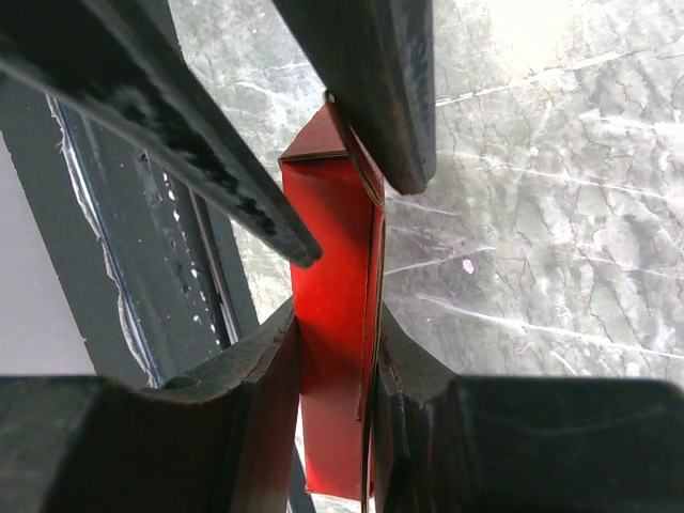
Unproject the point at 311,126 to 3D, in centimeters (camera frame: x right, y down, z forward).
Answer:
(-1.0, -3.5, 11.5)

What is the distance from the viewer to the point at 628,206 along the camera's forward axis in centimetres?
19.5

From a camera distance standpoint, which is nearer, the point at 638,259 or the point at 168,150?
the point at 168,150

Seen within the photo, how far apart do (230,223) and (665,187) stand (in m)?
0.229

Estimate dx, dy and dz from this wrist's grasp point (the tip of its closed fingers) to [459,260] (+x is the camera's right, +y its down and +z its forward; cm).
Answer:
(6.3, -1.5, 7.4)

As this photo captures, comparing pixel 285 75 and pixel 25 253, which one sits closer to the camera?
pixel 285 75

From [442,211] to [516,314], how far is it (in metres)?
0.068

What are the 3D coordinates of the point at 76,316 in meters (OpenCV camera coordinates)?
(-0.202, 0.046, 0.308)

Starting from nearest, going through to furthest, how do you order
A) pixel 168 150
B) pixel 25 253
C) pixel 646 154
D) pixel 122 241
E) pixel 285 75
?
pixel 168 150
pixel 646 154
pixel 285 75
pixel 122 241
pixel 25 253

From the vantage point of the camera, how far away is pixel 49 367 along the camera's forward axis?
0.330 m

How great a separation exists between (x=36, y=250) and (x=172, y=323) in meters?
0.119

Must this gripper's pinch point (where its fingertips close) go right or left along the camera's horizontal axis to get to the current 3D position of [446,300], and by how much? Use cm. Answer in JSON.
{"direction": "right", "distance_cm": 5.8}

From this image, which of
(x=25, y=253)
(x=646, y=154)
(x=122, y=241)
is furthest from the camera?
(x=25, y=253)

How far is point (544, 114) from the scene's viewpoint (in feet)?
0.642

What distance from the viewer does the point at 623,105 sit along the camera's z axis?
186 millimetres

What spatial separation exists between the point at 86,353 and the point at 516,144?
32.7cm

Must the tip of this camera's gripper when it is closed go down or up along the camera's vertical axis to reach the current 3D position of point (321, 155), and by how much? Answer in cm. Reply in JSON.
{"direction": "up", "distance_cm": 4.1}

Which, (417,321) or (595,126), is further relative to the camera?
(417,321)

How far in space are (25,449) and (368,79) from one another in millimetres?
53

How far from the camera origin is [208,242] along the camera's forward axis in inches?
10.52

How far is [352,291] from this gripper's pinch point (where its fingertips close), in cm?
4.3

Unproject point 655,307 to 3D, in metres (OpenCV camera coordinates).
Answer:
(0.149, 0.026, 0.203)

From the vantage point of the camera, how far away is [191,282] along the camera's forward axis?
10.84 inches

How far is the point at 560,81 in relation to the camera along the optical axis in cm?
19.0

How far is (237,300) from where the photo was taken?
27.2 cm

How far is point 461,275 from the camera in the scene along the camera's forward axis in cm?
22.5

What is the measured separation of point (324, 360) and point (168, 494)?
0.250ft
